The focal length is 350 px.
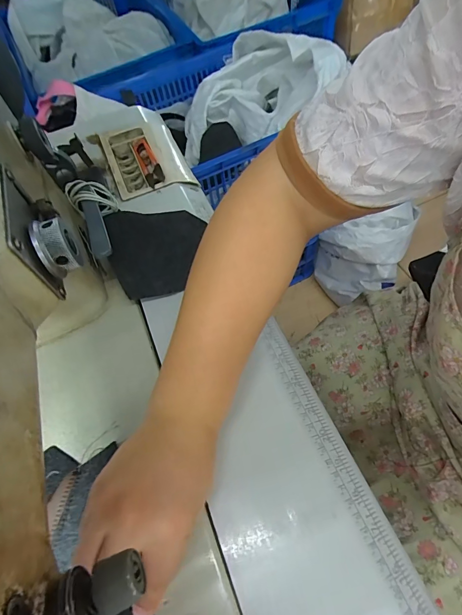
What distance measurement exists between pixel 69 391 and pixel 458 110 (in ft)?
1.172

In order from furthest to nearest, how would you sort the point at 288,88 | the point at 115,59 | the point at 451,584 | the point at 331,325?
the point at 115,59
the point at 288,88
the point at 331,325
the point at 451,584

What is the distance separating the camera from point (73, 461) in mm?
292

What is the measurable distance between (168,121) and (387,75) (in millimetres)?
781

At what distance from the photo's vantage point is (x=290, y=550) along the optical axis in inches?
9.89

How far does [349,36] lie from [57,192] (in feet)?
4.500

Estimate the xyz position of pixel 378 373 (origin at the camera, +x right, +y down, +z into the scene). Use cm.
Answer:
(18.7, 8.3, 44.7)

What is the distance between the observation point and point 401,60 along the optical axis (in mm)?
203

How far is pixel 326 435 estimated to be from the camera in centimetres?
29.9

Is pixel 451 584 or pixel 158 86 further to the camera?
pixel 158 86

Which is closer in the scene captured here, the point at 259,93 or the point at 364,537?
the point at 364,537

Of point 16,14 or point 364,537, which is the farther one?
point 16,14

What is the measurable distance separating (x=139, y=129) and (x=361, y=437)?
1.716 ft

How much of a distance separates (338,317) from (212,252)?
1.020 ft

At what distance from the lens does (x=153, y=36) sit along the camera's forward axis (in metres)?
1.169

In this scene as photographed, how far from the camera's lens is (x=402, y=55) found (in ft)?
0.664

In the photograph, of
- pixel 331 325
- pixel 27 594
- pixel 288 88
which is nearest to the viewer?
pixel 27 594

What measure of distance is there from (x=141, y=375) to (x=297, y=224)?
0.634ft

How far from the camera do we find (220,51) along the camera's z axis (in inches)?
34.79

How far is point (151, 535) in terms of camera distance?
0.206 meters

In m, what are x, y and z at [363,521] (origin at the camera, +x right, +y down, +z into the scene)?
(0.099, 0.160, 0.262)

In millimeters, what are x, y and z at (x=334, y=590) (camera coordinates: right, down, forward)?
(70, 190, 236)

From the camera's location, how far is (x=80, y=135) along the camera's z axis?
20.24 inches
